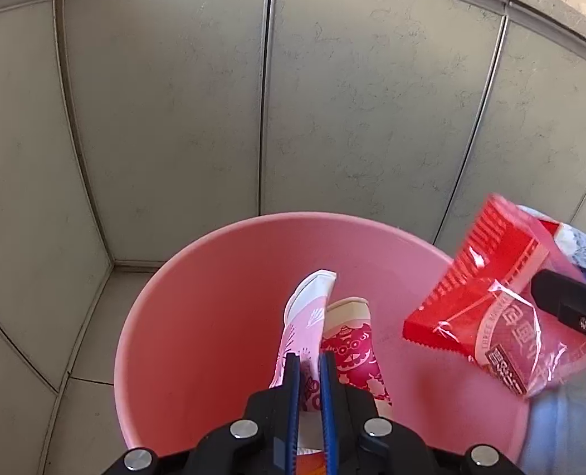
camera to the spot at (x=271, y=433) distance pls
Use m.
0.074 m
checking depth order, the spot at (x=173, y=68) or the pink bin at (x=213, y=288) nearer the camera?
the pink bin at (x=213, y=288)
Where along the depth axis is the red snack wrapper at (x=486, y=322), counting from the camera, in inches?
5.6 in
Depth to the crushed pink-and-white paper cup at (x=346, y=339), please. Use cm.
15.0 cm
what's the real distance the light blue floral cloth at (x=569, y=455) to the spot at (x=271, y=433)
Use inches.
6.8 in
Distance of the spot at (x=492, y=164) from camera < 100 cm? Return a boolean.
true
